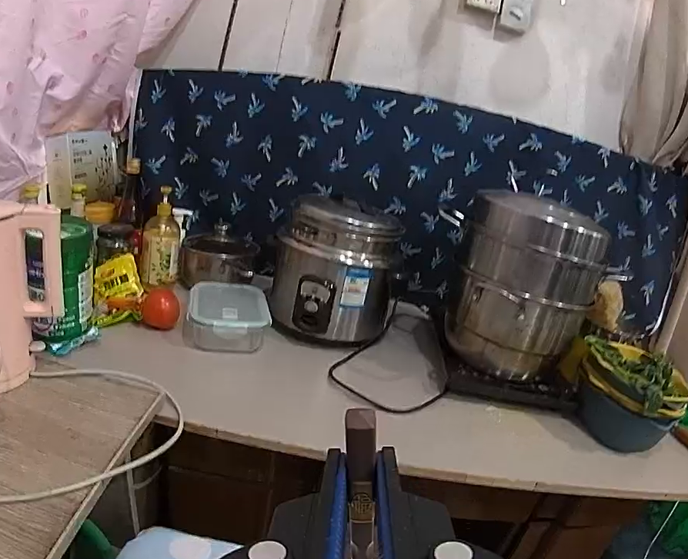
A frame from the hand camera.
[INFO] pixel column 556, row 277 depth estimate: 75.4 cm
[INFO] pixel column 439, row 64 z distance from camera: 111.7 cm
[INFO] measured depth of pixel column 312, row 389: 76.4 cm
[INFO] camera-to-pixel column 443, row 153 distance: 106.7 cm
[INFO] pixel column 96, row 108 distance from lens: 94.1 cm
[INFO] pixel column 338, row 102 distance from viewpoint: 104.9 cm
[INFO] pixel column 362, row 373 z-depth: 84.8 cm
